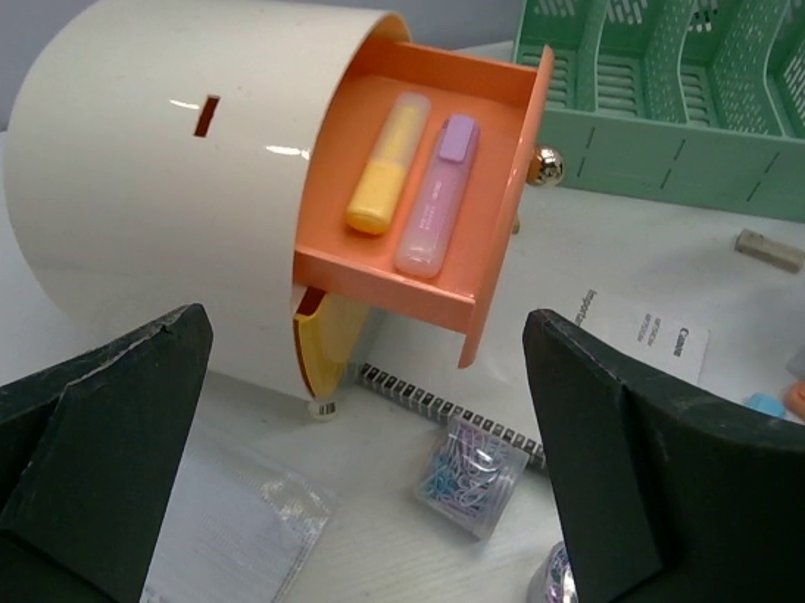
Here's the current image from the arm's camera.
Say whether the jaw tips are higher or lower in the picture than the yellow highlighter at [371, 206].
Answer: The jaw tips are lower in the picture.
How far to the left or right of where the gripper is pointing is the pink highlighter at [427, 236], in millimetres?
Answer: Looks like 26 mm right.
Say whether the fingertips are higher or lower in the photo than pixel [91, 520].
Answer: The fingertips are higher in the photo.
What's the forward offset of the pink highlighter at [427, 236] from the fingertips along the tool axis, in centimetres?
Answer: About 10.7 cm.
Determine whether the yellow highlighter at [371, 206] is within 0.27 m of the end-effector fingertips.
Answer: yes
